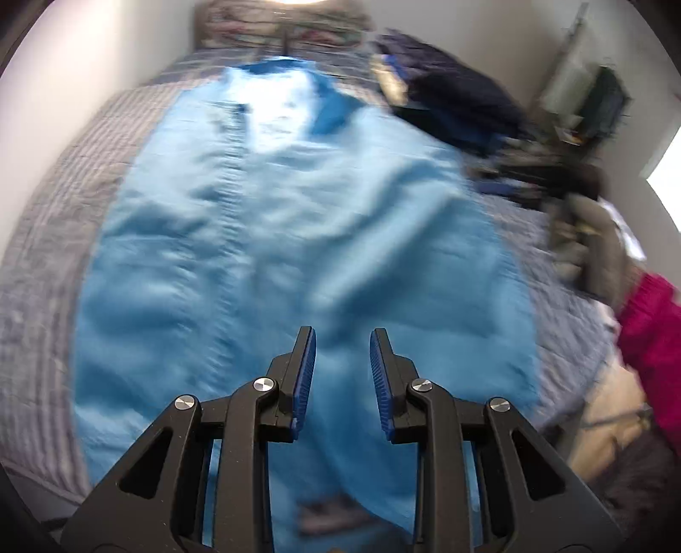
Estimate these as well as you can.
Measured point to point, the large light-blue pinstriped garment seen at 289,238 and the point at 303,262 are 0.028 metres apart.
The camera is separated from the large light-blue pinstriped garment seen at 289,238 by 0.236 metres.
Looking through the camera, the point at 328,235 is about 0.250 metres away.
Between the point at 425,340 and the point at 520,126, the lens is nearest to the point at 425,340.
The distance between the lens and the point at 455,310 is 0.239 metres.
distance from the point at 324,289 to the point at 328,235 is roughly 0.058 metres
